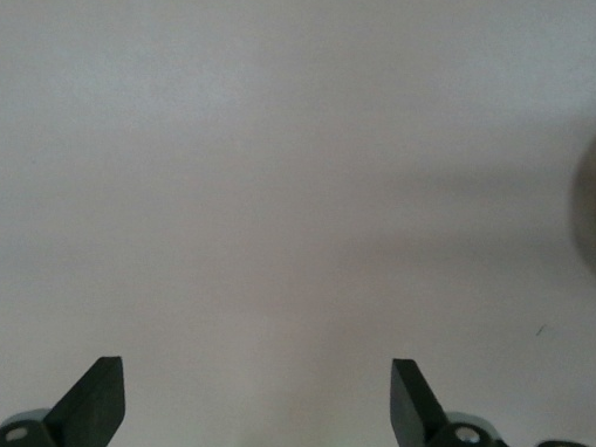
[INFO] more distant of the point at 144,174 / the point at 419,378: point at 144,174
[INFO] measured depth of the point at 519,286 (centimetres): 63.8
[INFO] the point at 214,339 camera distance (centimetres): 66.9
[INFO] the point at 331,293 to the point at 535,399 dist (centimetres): 34.2
